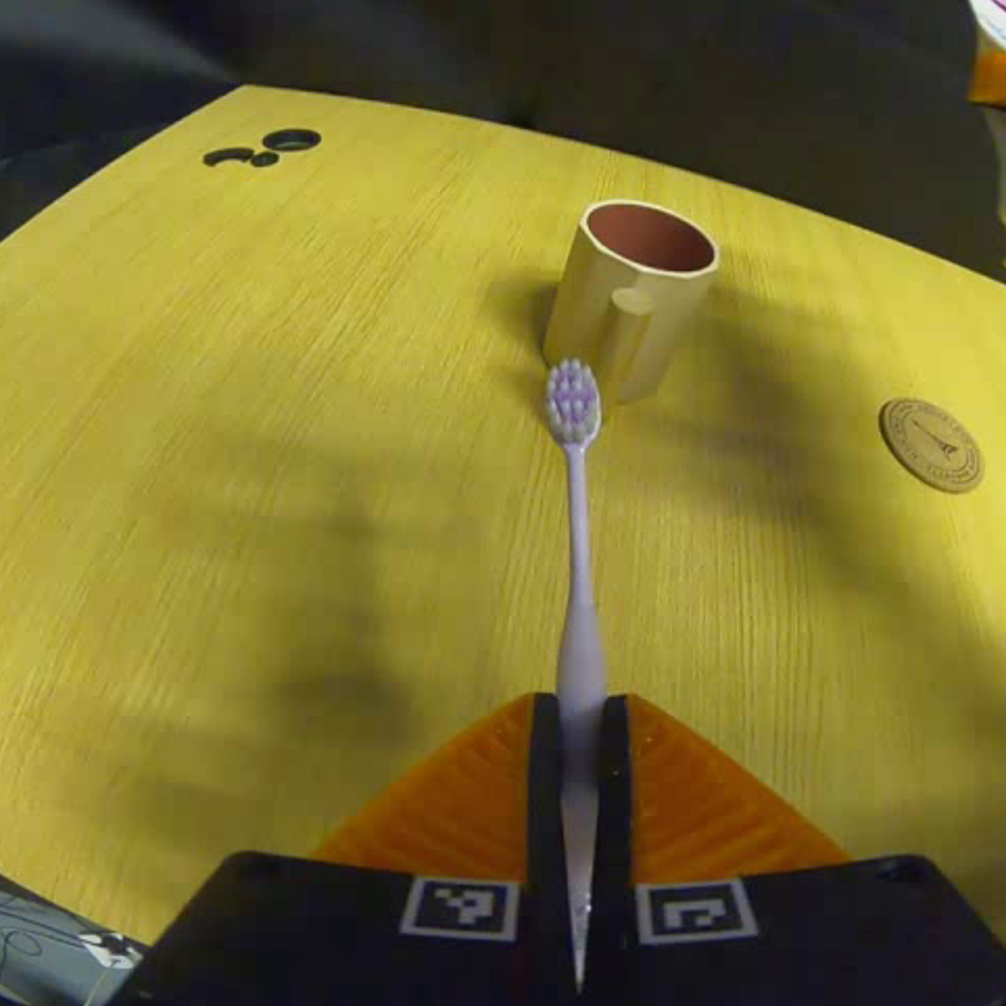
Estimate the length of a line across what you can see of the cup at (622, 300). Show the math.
Real size: about 7.3 cm
Edge pixels: (564, 272), (688, 332)
Apparent size = sqrt((688 - 564)^2 + (332 - 272)^2) = 138 px
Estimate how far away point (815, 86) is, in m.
0.514
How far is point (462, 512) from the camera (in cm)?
29.2
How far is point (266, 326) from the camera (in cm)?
34.0
